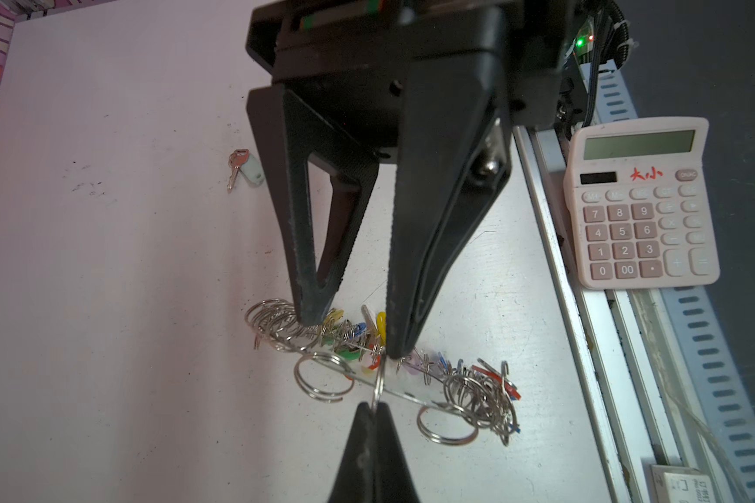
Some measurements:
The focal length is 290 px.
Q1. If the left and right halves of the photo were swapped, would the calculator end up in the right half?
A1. No.

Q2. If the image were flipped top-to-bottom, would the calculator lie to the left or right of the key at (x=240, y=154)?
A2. Right.

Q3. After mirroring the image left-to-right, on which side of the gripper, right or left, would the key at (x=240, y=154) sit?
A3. Right.

